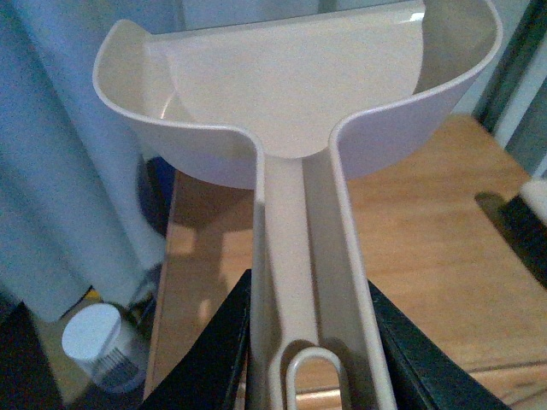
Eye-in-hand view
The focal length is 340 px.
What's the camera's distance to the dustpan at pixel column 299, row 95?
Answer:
Roughly 0.226 m.
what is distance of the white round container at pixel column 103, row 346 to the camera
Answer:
Roughly 0.642 m.
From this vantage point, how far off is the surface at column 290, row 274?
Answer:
Roughly 0.100 m.
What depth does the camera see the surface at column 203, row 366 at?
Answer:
Roughly 0.065 m.
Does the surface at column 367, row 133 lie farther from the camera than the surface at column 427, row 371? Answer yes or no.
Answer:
Yes.
